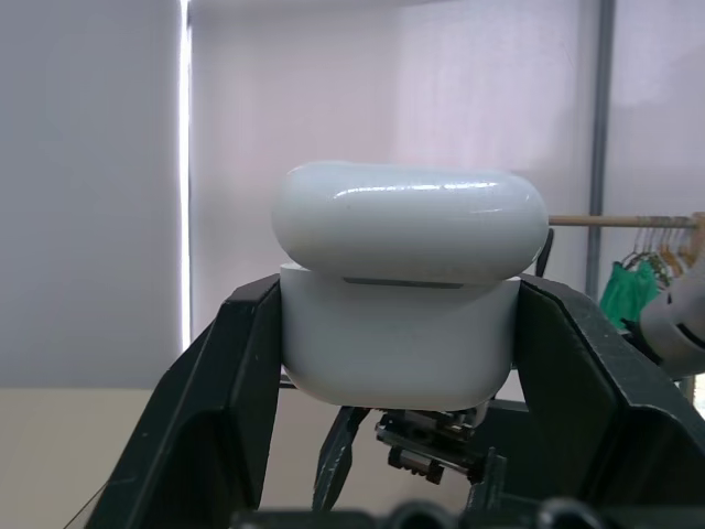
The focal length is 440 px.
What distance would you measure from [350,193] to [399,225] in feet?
0.03

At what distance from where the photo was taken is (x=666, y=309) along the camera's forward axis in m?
0.29

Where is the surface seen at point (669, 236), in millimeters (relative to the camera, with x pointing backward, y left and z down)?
(-830, -612, -58)

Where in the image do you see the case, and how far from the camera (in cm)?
[407,289], 8.8 cm

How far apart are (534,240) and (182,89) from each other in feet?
3.92

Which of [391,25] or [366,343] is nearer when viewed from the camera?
[366,343]

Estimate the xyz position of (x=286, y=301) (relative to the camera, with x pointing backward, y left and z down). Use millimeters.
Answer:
(-94, 14, 8)

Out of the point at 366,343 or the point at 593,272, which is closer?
the point at 366,343

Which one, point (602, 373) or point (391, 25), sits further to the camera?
point (391, 25)

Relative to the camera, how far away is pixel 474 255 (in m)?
0.08

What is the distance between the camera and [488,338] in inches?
3.54

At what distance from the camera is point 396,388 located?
0.297 ft

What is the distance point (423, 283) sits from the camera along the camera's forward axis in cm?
8.7

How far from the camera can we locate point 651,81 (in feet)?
2.99

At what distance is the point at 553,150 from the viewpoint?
3.159 ft

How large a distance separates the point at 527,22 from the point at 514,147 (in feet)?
0.88

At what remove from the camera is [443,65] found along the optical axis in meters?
0.97

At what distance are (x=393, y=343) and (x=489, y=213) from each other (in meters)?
0.03
